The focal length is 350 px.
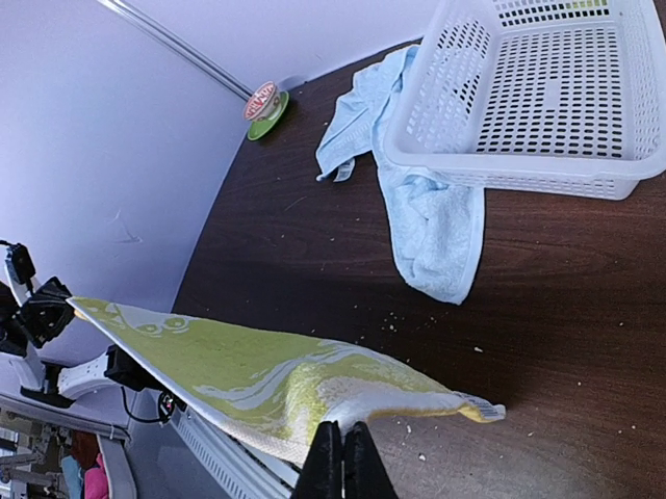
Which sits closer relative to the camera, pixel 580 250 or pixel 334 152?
pixel 580 250

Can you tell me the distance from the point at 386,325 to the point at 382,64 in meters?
0.42

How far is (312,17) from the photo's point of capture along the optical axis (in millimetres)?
629

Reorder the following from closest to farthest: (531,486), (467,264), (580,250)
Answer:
(531,486) < (580,250) < (467,264)

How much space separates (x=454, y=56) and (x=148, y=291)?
0.84 metres

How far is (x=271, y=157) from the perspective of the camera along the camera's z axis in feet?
2.45

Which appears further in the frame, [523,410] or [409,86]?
[409,86]

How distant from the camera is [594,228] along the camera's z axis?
10.42 inches

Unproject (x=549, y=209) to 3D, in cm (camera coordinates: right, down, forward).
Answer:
(20.8, -3.7, 30.3)

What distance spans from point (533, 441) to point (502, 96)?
1.266 feet

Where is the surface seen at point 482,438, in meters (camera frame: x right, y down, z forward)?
(0.127, 0.168, 0.262)

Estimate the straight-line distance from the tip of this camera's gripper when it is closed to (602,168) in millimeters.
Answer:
223

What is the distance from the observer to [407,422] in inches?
12.48

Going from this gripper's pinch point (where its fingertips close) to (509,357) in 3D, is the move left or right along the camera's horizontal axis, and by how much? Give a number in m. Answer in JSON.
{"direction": "right", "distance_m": 0.150}

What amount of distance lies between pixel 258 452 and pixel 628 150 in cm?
57.3

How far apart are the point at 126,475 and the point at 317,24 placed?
1.12 meters

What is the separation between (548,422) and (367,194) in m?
0.36

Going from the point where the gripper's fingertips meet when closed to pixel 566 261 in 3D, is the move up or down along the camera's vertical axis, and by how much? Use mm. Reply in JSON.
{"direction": "up", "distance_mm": 42}

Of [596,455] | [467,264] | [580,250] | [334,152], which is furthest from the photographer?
[334,152]

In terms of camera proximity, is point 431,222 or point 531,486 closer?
point 531,486

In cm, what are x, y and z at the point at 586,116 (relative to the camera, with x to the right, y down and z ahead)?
(26.7, -14.1, 29.7)

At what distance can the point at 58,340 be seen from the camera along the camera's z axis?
0.63m

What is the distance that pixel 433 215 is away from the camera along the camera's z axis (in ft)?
1.15

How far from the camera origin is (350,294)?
43.8cm

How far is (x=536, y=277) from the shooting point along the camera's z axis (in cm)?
29.0

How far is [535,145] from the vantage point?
330 mm

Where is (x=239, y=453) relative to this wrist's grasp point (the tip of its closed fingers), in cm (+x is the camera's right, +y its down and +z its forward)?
(-14.6, 24.9, 35.3)
